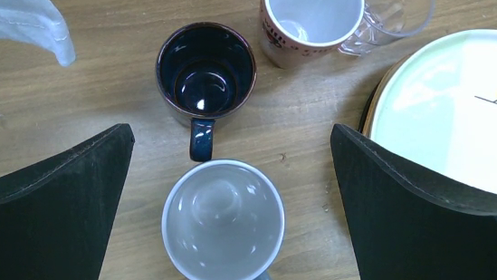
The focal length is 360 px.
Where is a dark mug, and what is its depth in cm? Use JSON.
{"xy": [205, 63], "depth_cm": 28.0}
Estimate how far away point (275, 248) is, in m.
0.20
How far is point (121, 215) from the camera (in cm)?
27.2
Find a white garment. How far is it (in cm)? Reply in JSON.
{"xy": [1, 2], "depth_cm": 11.9}
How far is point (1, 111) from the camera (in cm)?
27.8
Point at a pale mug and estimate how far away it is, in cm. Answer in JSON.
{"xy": [222, 222], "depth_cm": 26.8}
